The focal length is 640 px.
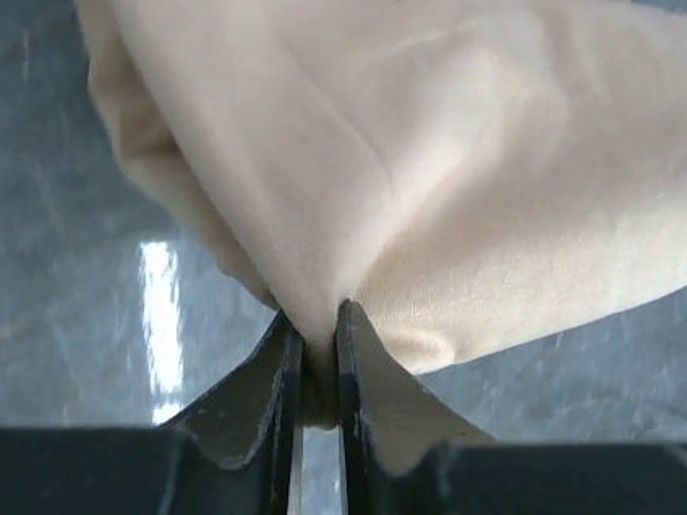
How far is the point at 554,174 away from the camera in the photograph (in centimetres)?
19.6

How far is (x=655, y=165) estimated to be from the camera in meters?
0.201

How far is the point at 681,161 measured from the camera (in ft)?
0.664

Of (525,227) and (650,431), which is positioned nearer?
(525,227)

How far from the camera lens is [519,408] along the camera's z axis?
0.358 m

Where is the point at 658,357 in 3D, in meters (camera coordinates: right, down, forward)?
(0.211, 0.067, 0.431)

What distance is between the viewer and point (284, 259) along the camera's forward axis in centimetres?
13.4

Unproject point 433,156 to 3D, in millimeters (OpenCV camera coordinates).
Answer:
(26, -30, 186)

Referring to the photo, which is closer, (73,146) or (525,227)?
(525,227)

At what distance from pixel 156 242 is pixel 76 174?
0.036 meters

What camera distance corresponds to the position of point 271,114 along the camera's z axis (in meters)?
0.174

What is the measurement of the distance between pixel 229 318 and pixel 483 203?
113 millimetres

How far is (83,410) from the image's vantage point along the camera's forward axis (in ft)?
0.728

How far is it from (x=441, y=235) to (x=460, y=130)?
4.1cm

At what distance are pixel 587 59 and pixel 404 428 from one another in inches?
7.86

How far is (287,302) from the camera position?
0.130 meters

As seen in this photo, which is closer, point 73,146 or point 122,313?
point 73,146

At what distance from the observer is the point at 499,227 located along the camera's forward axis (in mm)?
178

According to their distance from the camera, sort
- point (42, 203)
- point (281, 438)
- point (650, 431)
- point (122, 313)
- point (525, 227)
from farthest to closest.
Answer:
point (650, 431) > point (122, 313) > point (42, 203) > point (525, 227) > point (281, 438)

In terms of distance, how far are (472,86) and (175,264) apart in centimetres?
12.1

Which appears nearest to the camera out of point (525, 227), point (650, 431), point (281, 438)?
point (281, 438)

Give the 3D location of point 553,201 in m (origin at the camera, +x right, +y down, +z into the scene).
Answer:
(0.062, -0.017, 0.188)

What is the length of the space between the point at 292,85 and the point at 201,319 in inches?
3.97
